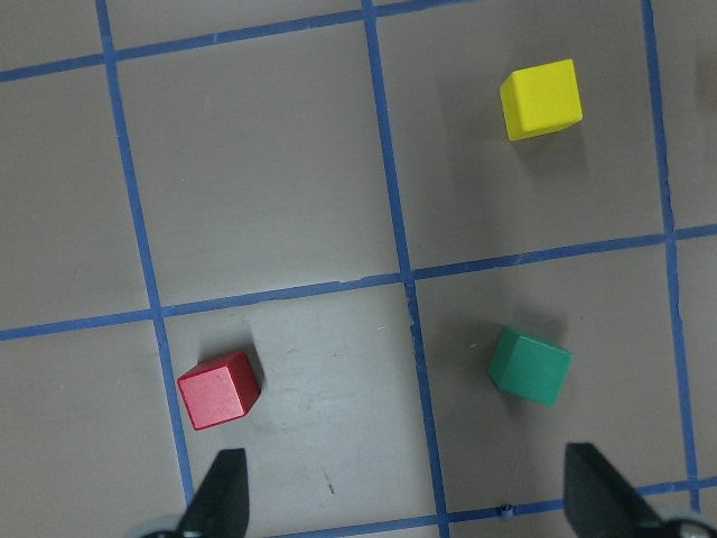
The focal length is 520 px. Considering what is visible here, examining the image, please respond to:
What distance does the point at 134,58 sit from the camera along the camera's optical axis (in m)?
0.473

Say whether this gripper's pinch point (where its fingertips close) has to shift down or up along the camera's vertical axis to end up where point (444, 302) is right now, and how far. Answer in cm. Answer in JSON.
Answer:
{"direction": "up", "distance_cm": 2.7}

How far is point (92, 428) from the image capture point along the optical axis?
1.661ft

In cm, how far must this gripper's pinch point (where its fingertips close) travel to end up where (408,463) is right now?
36.5

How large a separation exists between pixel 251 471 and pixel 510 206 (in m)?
0.354

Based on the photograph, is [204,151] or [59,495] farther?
[59,495]

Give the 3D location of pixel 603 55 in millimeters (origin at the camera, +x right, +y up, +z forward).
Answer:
(215, 190, 462)

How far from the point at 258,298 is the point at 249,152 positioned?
13.6 cm

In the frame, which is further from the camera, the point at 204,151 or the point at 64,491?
the point at 64,491

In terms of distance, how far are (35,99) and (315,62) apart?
263 millimetres

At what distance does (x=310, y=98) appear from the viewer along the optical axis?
47.2 cm

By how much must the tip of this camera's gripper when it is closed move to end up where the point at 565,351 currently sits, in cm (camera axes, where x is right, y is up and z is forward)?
(15.7, -1.1, 27.4)

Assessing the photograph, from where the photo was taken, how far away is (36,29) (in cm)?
47.3

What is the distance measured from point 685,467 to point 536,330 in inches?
7.77

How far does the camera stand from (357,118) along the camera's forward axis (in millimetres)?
473

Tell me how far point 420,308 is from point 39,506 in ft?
1.403

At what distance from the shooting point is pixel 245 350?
496 mm

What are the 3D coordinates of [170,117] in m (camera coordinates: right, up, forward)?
(-0.177, 0.139, 0.477)

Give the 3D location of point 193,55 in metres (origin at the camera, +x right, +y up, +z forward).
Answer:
(-0.155, 0.194, 0.472)

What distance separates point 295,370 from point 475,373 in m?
0.171

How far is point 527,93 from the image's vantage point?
0.421 meters

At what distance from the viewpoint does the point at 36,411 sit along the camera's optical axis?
50.6 cm

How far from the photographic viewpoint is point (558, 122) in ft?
1.386

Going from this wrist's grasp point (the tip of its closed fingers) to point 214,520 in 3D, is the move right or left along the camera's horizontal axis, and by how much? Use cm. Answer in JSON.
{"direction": "left", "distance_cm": 4.5}
